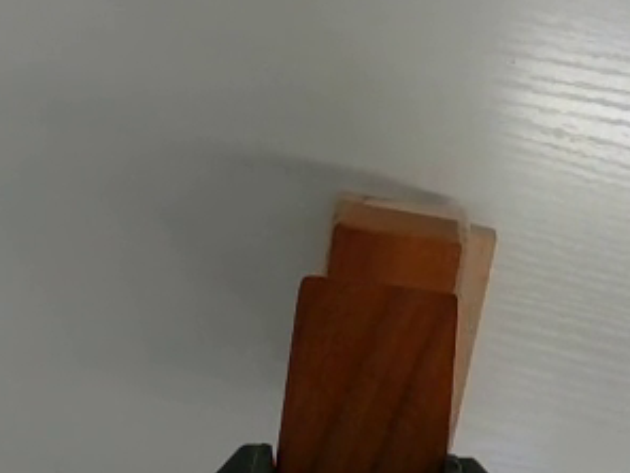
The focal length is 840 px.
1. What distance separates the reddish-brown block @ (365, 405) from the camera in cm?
14.6 cm
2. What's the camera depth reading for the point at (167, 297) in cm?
28.1 cm
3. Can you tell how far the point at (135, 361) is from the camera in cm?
28.7 cm
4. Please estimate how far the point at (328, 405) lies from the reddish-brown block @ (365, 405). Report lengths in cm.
0.6 cm
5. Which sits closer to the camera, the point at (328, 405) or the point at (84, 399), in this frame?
The point at (328, 405)
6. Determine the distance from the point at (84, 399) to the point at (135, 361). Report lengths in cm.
2.5 cm
